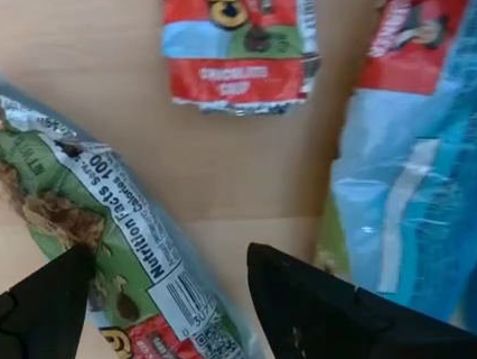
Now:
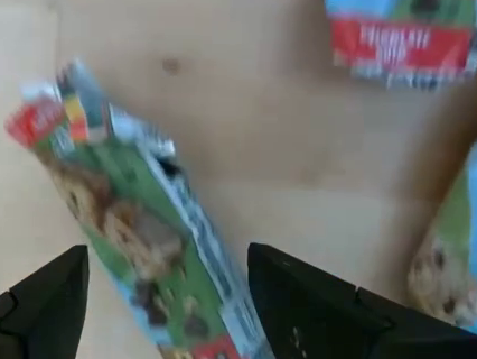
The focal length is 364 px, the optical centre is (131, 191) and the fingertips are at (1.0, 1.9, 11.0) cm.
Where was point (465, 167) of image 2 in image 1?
[330, 185]
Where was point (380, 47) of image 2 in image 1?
[221, 84]
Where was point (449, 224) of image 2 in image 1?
[327, 237]
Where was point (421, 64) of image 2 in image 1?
[264, 94]
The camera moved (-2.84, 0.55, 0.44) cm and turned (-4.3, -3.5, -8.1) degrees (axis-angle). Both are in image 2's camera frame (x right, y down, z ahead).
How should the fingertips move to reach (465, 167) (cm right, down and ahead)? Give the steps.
In image 1: (330, 185)
Lens distortion: small
Without the rotation = (330, 185) rotated by (4.3, 3.5, 8.1) degrees = (361, 188)
Disparity in x = 361 - 465 = -104 px
Pixels from centre = 361 - 131 = 230 px
Depth = (focal length * move right - pixels from centre * move ahead) / disparity = (364 * (-2.84) - 230 * 0.44) / (-104) = (-1033.76 - 101.2) / (-104) = -1134.96 / (-104) = 10.9 cm
Right of the camera = (x - centre x) * depth / focal length = (465 - 131) * 10.9 / 364 = 10.0 cm
Down from the camera = (y - centre y) * depth / focal length = (167 - 191) * 10.9 / 364 = -0.7 cm
From the fingertips = (right, down, depth) - fingertips = (10.0, -0.7, 10.9) - (1.0, 1.9, 11.0) = (9.0, -2.6, -0.1) cm
Between the fingers? no
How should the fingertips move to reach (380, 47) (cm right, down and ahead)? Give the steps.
In image 1: (221, 84)
Lens distortion: small
Without the rotation = (221, 84) rotated by (4.3, 3.5, 8.1) degrees = (264, 67)
Disparity in x = 264 - 380 = -116 px
Pixels from centre = 264 - 131 = 133 px
Depth = (focal length * move right - pixels from centre * move ahead) / disparity = (364 * (-2.84) - 133 * 0.44) / (-116) = (-1033.76 - 58.52) / (-116) = -1092.28 / (-116) = 9.4 cm
Right of the camera = (x - centre x) * depth / focal length = (380 - 131) * 9.4 / 364 = 6.4 cm
Down from the camera = (y - centre y) * depth / focal length = (47 - 191) * 9.4 / 364 = -3.7 cm
From the fingertips = (right, down, depth) - fingertips = (6.4, -3.7, 9.4) - (1.0, 1.9, 11.0) = (5.4, -5.6, -1.6) cm
Between the fingers? no
